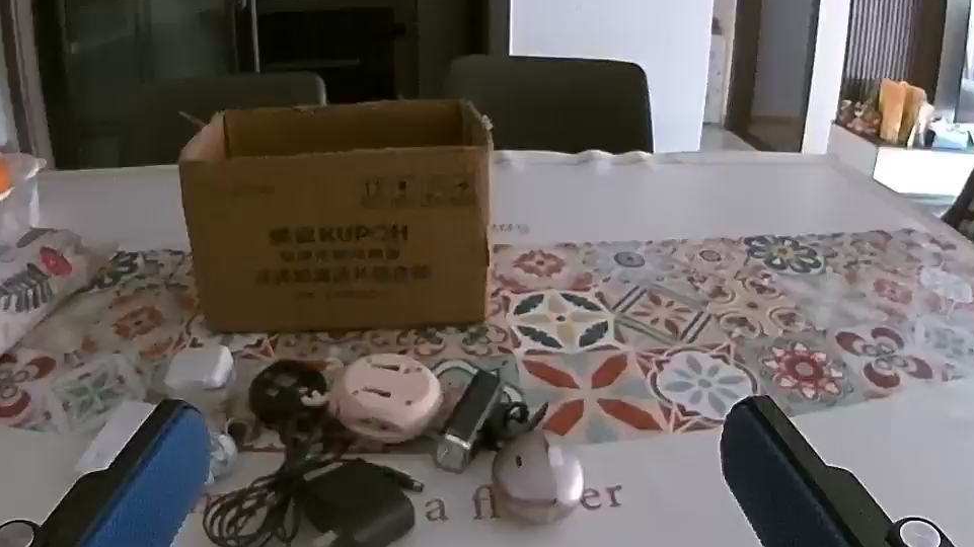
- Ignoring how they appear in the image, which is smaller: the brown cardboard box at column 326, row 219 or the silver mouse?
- the silver mouse
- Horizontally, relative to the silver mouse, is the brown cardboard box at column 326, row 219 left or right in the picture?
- left
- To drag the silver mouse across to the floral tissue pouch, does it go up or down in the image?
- up
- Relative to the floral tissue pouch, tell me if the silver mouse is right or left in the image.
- right
